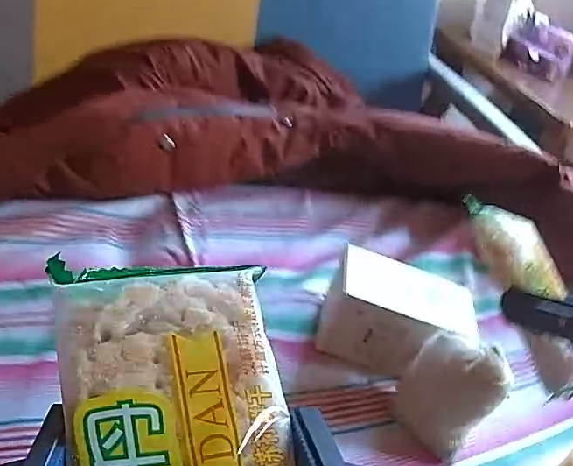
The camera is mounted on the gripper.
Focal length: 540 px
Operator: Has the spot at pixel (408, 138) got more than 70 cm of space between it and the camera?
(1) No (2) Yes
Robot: 1
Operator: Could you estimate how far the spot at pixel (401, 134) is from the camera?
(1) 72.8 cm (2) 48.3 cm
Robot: 2
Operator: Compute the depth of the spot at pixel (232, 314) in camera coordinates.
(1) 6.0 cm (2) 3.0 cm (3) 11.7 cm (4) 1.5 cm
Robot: 3
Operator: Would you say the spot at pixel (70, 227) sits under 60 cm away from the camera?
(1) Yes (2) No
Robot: 1
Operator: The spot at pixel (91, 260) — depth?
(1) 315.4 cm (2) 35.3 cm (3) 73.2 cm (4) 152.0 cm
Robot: 2
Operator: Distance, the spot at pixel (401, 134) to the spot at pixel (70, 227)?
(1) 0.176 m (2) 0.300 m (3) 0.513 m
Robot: 2
